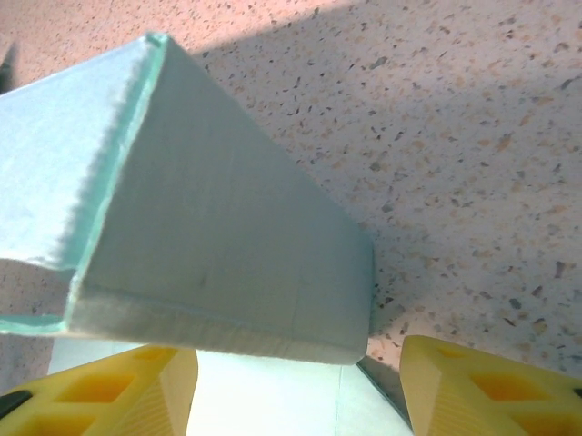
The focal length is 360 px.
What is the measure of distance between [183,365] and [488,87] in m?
0.128

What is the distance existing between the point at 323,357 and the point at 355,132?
3.51 inches

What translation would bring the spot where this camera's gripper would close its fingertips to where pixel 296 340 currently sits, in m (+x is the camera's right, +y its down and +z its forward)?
(-0.001, -0.007, -0.010)

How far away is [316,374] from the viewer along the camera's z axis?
13.6cm

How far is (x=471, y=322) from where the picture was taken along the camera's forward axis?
4.40 inches

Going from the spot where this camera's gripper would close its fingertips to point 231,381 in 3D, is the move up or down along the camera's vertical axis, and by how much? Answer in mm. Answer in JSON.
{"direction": "down", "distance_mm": 36}

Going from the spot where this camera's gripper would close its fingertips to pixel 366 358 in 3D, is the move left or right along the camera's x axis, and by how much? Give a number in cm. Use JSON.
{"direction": "right", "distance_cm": 2.5}

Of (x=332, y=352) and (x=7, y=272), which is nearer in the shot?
(x=332, y=352)

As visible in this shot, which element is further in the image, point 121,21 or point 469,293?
point 121,21

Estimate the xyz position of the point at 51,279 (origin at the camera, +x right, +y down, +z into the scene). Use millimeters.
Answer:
(-174, 42, 254)

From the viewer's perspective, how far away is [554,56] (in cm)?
11.2

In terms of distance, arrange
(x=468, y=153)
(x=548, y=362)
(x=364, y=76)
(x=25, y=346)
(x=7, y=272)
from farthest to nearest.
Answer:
(x=7, y=272), (x=25, y=346), (x=364, y=76), (x=468, y=153), (x=548, y=362)

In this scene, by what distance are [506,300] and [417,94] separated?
0.079m

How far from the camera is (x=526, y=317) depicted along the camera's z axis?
105mm

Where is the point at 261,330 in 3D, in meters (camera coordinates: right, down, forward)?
(-0.006, 0.022, 0.071)

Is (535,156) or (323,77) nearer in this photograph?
(535,156)

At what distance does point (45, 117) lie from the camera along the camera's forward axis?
0.061m

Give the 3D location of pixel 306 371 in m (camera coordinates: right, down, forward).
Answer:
(0.005, 0.058, 0.138)

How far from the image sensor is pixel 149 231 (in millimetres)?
50

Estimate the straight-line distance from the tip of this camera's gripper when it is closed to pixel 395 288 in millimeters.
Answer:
50

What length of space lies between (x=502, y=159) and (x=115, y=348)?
0.688 feet

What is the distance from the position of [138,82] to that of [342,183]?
102 millimetres

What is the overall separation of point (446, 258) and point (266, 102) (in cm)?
11.0

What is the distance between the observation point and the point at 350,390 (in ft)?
0.420

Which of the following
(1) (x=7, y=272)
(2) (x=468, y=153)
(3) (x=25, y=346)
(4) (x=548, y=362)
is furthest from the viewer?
(1) (x=7, y=272)

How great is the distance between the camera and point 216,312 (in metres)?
0.061

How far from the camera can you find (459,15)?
0.130 m
